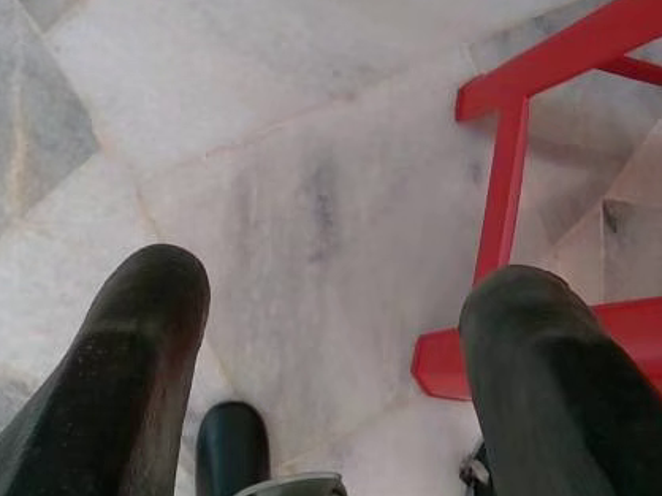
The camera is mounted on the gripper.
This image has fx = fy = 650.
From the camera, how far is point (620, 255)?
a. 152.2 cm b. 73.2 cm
b
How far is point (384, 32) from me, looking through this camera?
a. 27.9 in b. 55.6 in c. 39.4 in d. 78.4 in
a
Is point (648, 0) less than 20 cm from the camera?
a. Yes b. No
b
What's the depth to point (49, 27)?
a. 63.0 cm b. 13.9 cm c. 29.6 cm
a
